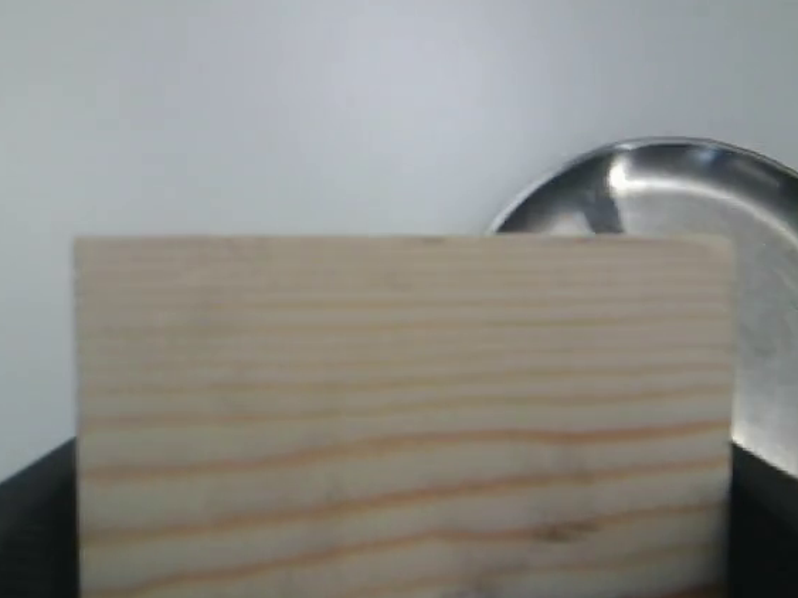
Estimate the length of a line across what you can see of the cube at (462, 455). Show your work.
Real size ~ 7.7 cm
Opposite edges: (78, 455), (729, 455)
Size in the image = 729 - 78 = 651 px
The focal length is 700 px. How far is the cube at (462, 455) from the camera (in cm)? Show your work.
Distance = focal length * real size / size in the image = 700 * 7.7 / 651 = 8.3 cm
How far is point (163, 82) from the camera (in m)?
0.375
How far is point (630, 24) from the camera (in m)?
0.419
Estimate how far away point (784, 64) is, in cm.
42.6
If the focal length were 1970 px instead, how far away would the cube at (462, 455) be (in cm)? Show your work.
Distance = focal length * real size / size in the image = 1970 * 7.7 / 651 = 23.3 cm
